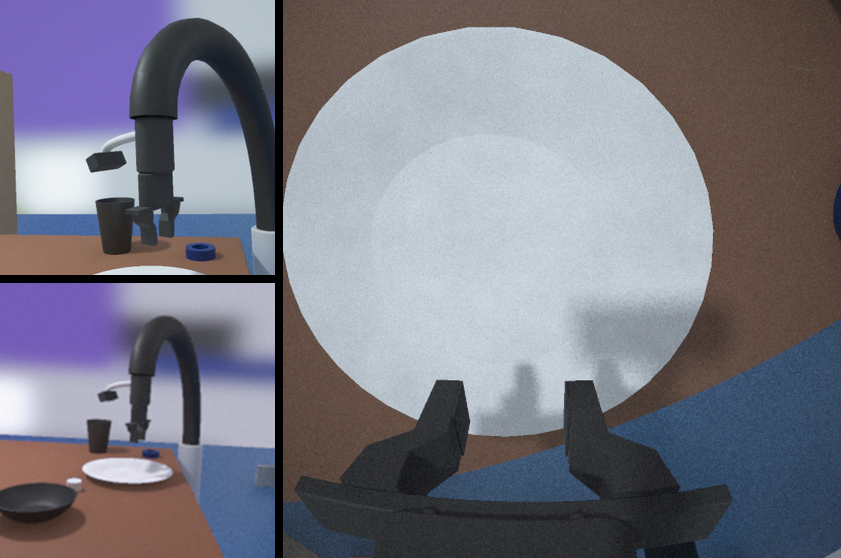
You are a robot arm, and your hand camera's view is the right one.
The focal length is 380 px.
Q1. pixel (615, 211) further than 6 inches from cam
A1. yep

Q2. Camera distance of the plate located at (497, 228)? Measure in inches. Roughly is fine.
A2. Close to 7 inches.

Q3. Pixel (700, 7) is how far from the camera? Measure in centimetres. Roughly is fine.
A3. Somewhere near 15 centimetres.

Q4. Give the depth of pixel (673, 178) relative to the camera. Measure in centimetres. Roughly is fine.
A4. Roughly 17 centimetres.

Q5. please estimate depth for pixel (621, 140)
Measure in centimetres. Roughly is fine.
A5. That's 16 centimetres.

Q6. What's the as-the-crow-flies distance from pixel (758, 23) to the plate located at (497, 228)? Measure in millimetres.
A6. I'd say 177 millimetres.

